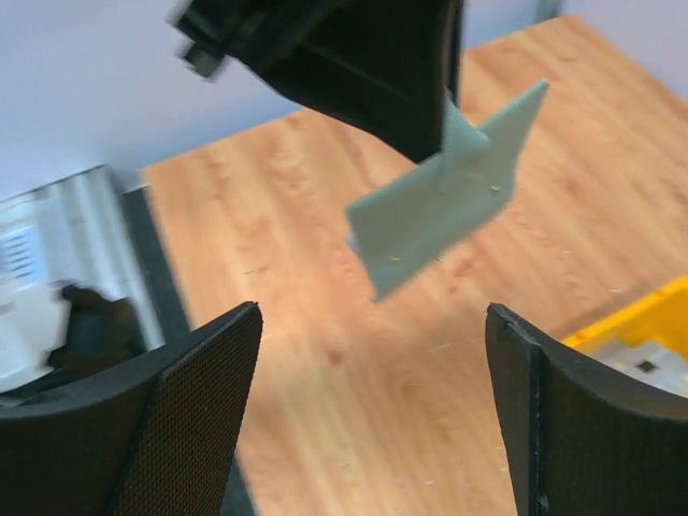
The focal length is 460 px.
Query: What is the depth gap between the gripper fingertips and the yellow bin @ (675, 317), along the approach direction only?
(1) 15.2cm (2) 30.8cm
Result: (1)
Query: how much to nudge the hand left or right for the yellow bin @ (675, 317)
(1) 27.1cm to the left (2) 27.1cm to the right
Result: (2)
